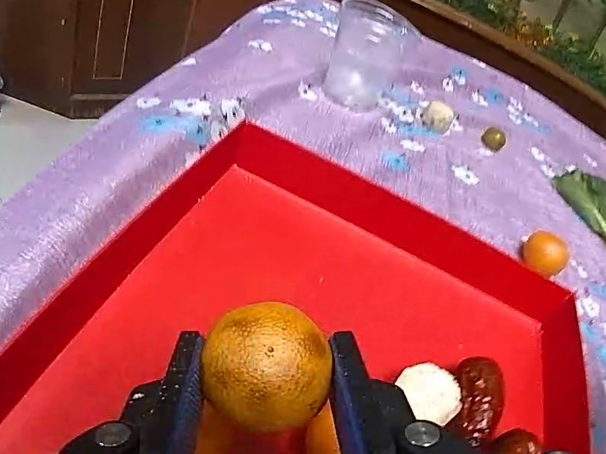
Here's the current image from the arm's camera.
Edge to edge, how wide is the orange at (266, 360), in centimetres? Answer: I'd say 3.0 cm.
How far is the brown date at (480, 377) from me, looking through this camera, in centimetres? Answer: Roughly 18.8 cm.
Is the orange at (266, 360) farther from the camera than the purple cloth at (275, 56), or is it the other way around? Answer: The purple cloth is the farther one.
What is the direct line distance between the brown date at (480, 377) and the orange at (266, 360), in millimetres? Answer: That's roughly 138 mm.
